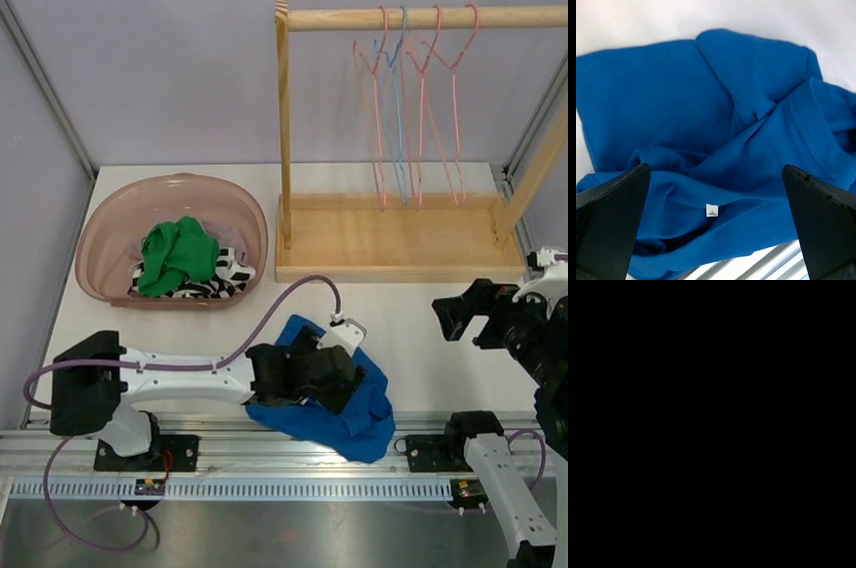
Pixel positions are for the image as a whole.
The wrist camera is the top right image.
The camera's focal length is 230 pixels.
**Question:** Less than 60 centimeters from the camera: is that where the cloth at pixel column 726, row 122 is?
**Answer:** yep

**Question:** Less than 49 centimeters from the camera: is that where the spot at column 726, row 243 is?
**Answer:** yep

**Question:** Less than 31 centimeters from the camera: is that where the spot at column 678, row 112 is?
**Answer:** yep

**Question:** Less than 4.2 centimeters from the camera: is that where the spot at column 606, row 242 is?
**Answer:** nope

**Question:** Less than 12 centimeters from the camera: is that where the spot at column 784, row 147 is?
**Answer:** nope

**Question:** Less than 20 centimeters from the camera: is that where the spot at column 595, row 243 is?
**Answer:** yep

